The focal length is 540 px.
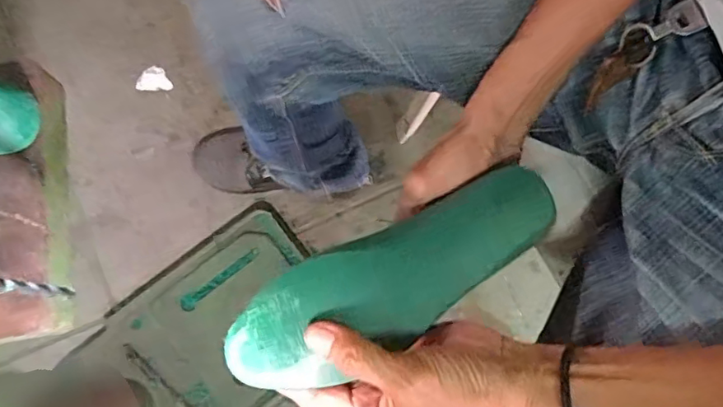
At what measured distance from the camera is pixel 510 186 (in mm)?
382

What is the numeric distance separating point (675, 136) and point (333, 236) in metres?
0.616

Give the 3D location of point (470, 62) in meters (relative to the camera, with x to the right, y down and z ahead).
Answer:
(0.084, -0.108, 0.414)

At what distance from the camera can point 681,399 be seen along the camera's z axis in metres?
0.292

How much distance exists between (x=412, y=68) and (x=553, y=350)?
8.93 inches

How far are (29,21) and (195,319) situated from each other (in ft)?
1.882

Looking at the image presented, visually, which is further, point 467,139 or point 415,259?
point 467,139

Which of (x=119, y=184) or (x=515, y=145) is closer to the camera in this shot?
(x=515, y=145)

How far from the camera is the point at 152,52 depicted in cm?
95.3

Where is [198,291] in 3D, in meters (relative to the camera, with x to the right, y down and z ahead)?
(-0.243, 0.131, 0.822)

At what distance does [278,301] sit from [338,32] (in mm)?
198

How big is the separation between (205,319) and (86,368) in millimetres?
166

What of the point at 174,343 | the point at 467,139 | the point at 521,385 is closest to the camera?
the point at 521,385

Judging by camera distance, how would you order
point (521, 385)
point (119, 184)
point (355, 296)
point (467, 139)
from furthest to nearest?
point (119, 184), point (467, 139), point (355, 296), point (521, 385)

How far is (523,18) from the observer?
39.7cm

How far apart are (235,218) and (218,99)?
213 millimetres

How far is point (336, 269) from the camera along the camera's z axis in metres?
0.345

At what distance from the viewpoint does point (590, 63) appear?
405 mm

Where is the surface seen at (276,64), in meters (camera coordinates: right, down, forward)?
(-0.067, -0.110, 0.434)

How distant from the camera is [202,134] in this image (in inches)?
37.00

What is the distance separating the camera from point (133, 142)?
2.977ft

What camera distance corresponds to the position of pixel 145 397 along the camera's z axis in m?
0.782

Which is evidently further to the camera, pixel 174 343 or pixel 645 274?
pixel 174 343
